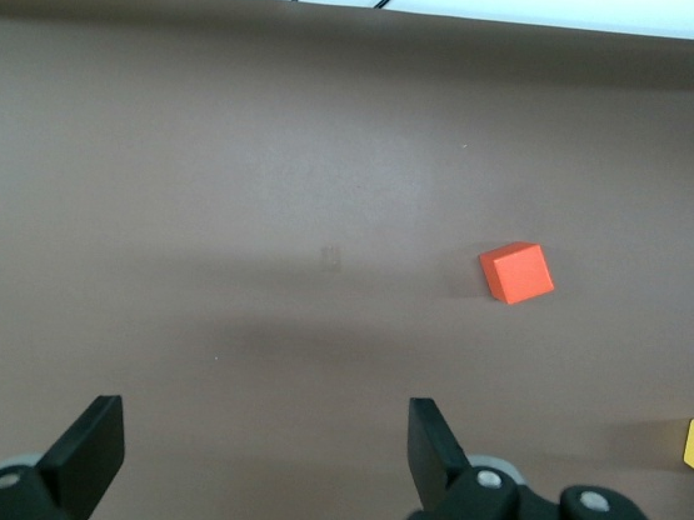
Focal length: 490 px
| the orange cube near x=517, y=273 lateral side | right |
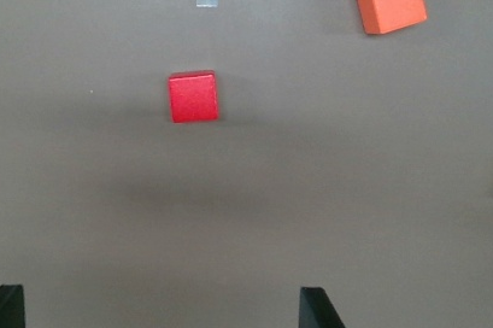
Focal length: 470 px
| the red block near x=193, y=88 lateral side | right |
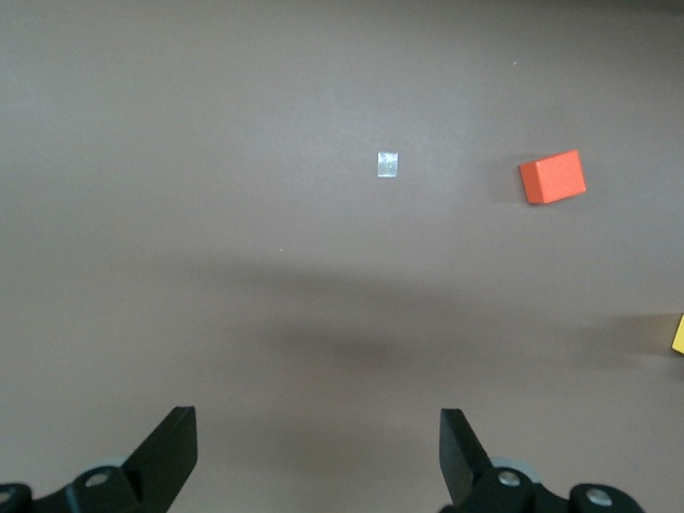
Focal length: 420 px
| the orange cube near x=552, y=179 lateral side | right |
